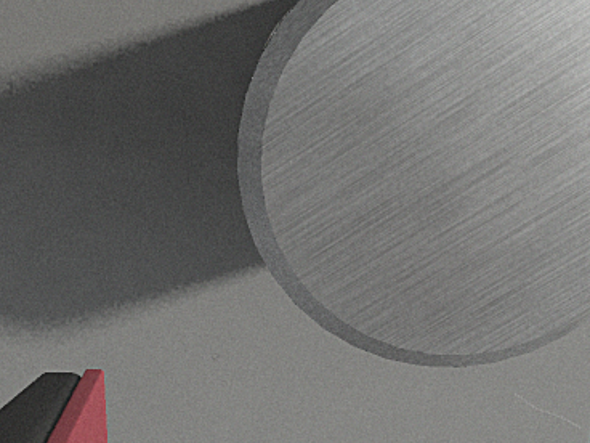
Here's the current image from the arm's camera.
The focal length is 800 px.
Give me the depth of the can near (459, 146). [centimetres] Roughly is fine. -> 13 cm
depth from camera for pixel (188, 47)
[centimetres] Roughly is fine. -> 23 cm
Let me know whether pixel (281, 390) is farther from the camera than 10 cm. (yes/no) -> yes
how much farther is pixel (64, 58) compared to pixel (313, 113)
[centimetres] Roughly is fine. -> 10 cm
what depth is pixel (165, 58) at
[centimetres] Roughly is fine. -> 23 cm
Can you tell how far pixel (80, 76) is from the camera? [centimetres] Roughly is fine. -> 23 cm
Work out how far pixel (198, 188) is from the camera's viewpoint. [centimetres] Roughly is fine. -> 24 cm
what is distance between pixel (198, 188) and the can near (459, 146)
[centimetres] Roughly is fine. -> 13 cm
